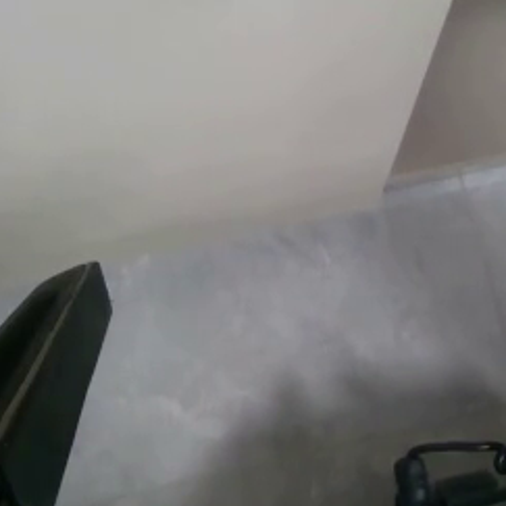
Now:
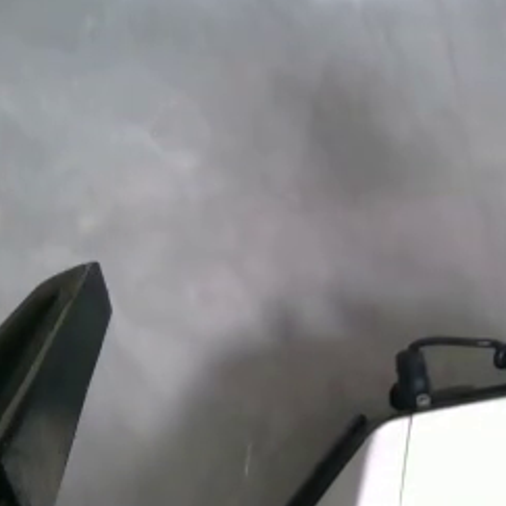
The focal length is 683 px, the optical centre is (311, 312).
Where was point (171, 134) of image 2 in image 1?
[198, 403]
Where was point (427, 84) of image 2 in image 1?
[465, 310]
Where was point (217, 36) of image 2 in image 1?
[236, 290]
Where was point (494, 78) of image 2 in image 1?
out of view
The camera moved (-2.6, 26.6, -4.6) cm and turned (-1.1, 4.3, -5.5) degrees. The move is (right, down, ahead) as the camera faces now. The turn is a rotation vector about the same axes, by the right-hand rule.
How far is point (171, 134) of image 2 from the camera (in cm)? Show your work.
Match in image 1: (198, 403)
Lens distortion: small
With the camera's turn undone = (198, 403) rotated by (1.1, -4.3, 5.5) degrees = (137, 377)
Shift in y = 377 - 134 = 243 px
Pixels from centre = 377 - 312 = 65 px
Depth = (focal length * move down - pixels from centre * move ahead) / shift = (683 * 26.6 - 65 * (-4.6)) / 243 = (18167.8 - (-299)) / 243 = 18466.8 / 243 = 76.0 cm
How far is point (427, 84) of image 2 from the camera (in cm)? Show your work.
Match in image 1: (465, 310)
Lens distortion: small
With the camera's turn undone = (465, 310) rotated by (1.1, -4.3, 5.5) degrees = (412, 309)
Shift in y = 309 - 84 = 225 px
Pixels from centre = 309 - 312 = -3 px
Depth = (focal length * move down - pixels from centre * move ahead) / shift = (683 * 26.6 - (-3) * (-4.6)) / 225 = (18167.8 - 13.8) / 225 = 18154 / 225 = 80.7 cm
